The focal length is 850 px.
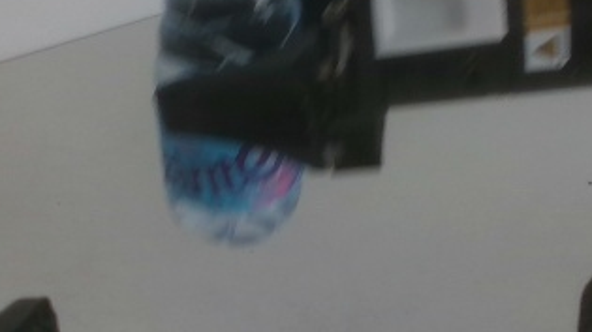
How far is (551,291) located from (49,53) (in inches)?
16.84

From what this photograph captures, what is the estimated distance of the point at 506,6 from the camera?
314 mm

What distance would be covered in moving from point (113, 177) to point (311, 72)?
28.8cm

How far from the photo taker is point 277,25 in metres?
0.330

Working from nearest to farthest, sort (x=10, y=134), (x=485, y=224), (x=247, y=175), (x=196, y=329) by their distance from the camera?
(x=247, y=175)
(x=196, y=329)
(x=485, y=224)
(x=10, y=134)

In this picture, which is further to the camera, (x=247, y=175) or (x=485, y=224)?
(x=485, y=224)

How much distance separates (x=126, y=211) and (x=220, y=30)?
0.807 ft

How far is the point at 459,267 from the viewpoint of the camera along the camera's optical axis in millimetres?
501

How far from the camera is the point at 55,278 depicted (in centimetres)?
50.7

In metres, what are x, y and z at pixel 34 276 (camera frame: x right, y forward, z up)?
(-0.154, 0.509, -0.065)

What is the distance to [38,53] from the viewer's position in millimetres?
685

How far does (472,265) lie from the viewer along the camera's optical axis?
50.2cm

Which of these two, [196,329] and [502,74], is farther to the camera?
[196,329]

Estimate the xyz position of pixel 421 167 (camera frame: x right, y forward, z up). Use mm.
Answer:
(84, 567, -1)

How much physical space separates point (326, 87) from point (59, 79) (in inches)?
15.48

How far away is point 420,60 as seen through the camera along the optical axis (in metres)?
0.325

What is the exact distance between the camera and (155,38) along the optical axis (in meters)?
0.693

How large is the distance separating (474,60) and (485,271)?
0.682ft

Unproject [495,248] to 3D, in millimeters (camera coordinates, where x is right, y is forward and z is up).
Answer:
(120, 512, -50)

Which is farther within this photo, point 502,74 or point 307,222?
point 307,222

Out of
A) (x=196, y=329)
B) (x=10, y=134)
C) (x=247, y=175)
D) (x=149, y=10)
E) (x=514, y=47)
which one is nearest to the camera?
(x=514, y=47)

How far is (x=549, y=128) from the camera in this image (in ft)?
1.941

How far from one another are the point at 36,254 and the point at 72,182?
0.063 meters
